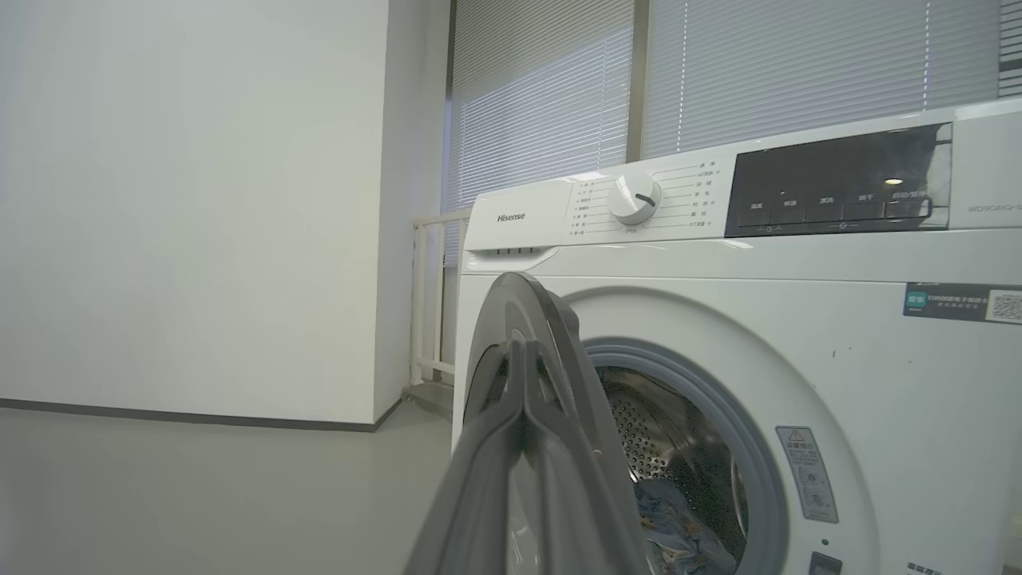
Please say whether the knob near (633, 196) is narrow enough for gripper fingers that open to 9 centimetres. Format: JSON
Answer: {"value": true}
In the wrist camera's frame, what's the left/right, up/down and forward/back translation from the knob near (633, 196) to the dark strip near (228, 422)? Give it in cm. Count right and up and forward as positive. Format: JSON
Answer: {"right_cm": -136.0, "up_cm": -68.1, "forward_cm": 126.6}
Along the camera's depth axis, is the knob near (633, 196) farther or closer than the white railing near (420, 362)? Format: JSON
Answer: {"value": "closer"}
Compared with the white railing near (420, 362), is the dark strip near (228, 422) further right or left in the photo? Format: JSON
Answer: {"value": "left"}
